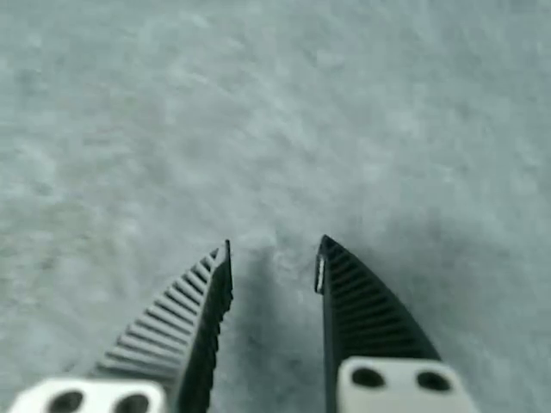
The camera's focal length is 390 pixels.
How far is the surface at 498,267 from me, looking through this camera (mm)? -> Roughly 150 mm from the viewpoint.
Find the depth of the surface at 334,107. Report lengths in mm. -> 150 mm or so.
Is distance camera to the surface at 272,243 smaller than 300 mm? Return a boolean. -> true
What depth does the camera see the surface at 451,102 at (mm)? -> Close to 155 mm.
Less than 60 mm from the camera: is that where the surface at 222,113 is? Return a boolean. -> false
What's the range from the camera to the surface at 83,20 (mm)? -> Maybe 147 mm.
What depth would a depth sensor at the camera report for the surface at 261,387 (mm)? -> It's roughly 138 mm from the lens.
